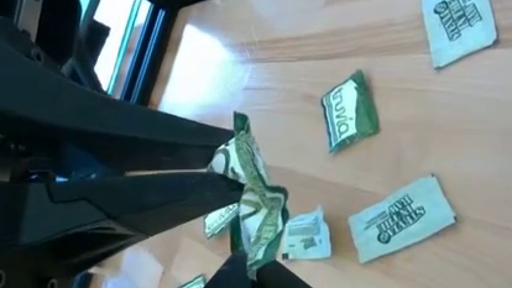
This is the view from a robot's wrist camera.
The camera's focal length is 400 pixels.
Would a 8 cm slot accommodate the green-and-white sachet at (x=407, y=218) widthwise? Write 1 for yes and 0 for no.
1
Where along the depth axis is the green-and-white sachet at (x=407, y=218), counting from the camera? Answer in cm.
23.6
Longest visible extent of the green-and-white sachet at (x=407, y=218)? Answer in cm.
5.9
